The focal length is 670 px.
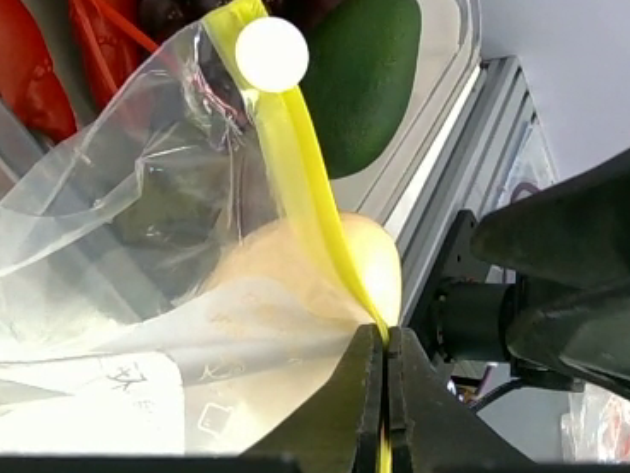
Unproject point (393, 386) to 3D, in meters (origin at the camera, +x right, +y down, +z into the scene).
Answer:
(0.012, 0.024, 0.103)

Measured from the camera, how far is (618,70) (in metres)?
0.636

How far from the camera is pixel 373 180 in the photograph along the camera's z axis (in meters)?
0.331

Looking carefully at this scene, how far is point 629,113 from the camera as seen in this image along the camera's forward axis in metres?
0.669

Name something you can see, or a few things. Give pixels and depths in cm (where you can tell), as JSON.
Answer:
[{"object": "green avocado", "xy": [371, 64], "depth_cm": 29.6}, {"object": "bag", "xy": [108, 233]}, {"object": "zipper strip", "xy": [303, 166], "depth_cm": 13.8}]

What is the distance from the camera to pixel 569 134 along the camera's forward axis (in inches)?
28.59

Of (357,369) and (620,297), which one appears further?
(620,297)

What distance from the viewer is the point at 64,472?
0.112ft

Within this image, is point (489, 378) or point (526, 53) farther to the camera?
point (526, 53)

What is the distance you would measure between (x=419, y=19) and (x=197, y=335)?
0.202 m

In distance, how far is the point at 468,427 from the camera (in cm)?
8.6

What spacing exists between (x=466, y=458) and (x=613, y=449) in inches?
33.03

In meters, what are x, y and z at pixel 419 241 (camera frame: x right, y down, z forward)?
(0.083, 0.004, 0.525)

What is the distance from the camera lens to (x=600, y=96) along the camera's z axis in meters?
0.669

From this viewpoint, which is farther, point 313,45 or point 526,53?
point 526,53

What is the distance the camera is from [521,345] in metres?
0.157
